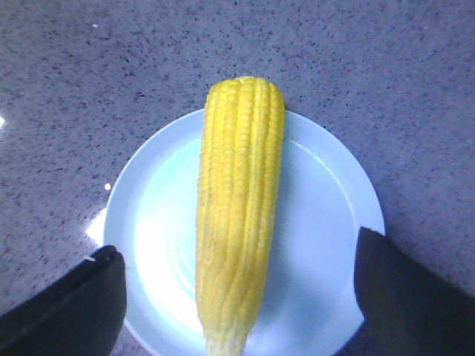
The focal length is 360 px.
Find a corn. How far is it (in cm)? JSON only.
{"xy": [245, 116], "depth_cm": 21.4}
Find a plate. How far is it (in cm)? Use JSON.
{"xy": [310, 315], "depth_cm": 23.8}
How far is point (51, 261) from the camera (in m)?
0.26
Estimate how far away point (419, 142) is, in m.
0.27
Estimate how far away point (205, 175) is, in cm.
21.9
